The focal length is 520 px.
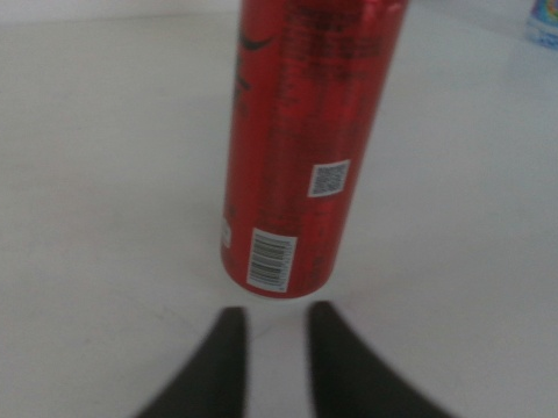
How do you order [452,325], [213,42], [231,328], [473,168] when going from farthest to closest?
[213,42] > [473,168] > [452,325] > [231,328]

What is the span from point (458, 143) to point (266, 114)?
0.814 ft

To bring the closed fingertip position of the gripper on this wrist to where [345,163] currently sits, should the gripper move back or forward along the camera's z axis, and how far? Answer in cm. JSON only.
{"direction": "forward", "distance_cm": 7.3}

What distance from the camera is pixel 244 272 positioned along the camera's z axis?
232 mm

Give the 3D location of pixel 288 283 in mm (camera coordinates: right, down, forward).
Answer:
(4, 33, 232)

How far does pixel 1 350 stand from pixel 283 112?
14.7cm

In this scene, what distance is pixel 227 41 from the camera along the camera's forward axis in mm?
483

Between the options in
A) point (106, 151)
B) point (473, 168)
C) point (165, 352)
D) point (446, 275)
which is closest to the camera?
point (165, 352)

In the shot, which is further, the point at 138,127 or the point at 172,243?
the point at 138,127

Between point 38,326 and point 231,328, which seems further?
point 38,326

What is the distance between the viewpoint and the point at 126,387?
203 millimetres

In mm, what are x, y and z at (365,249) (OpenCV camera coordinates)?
(47, 22, 284)

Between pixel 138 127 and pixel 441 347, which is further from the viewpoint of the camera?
pixel 138 127

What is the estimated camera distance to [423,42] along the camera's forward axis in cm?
54.2

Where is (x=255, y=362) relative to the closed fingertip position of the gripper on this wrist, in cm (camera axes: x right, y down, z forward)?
(-1.2, 3.6, 10.2)

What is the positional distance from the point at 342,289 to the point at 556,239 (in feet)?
0.464

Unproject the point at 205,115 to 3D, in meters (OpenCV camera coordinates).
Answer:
(-0.053, -0.067, 0.376)

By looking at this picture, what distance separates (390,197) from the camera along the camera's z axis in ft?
1.061

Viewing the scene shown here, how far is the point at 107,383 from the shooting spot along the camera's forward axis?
0.204 meters

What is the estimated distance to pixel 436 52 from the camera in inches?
20.57

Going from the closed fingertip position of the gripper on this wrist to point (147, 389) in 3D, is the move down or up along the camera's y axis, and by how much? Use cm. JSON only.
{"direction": "down", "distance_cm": 4.1}

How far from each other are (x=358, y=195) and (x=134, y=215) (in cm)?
13.3

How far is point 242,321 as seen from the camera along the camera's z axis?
10.8 cm

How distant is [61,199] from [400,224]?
0.624 ft

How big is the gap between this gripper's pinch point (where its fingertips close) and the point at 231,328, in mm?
21

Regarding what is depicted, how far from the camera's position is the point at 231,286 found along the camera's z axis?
25.3cm

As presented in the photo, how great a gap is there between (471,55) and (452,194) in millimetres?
259
